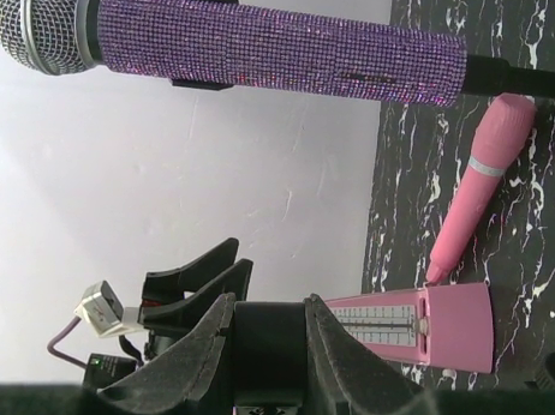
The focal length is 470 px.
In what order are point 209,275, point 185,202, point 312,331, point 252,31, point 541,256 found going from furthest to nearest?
point 185,202, point 209,275, point 541,256, point 252,31, point 312,331

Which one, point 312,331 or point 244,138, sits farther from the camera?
point 244,138

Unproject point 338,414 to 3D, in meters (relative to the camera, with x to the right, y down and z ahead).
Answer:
(0.008, 0.028, 0.062)

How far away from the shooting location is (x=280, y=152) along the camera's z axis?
0.872m

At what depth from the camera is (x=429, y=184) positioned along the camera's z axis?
0.636 metres

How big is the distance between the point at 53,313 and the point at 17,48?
0.723 metres

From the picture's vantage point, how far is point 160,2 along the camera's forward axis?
0.235 meters

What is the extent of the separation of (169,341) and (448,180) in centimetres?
38.2

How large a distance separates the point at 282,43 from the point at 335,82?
3.2 centimetres

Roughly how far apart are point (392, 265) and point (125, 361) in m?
0.425

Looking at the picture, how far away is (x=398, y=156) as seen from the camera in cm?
74.6

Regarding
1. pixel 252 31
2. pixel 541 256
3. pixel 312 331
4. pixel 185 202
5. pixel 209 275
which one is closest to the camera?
pixel 312 331

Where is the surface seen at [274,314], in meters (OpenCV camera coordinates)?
(-0.001, 0.029, 0.123)

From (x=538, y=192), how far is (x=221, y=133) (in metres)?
0.561

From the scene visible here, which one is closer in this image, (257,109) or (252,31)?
(252,31)

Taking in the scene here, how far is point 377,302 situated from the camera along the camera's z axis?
0.485 m

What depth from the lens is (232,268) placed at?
1.565 feet

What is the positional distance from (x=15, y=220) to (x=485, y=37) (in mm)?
776

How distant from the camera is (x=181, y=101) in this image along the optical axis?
33.21 inches

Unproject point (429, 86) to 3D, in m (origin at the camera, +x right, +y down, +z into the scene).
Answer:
(0.077, -0.061, 0.242)

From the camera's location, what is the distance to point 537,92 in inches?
12.56

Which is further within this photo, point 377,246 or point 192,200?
point 192,200

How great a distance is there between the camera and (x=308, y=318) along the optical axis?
0.118 metres
